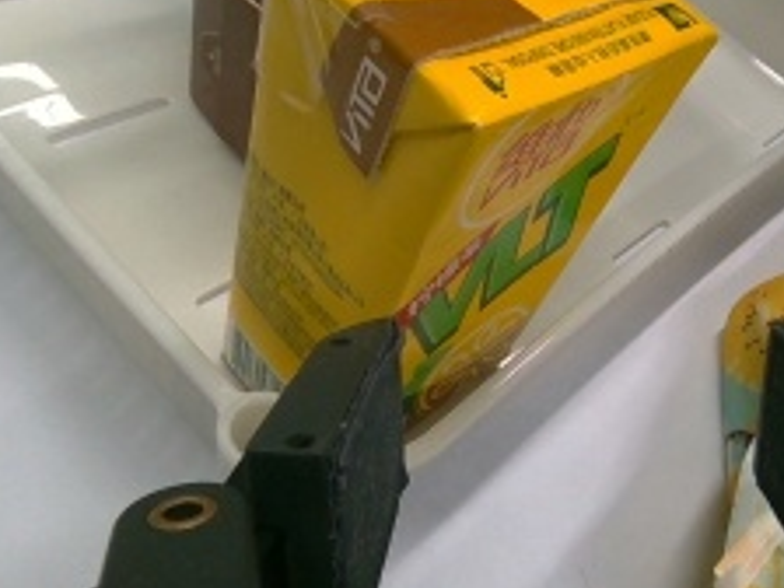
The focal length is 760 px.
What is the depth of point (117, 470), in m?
0.163
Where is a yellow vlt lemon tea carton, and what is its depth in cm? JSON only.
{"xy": [477, 68], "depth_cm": 9.9}
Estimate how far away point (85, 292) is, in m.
0.172
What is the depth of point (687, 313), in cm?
25.0
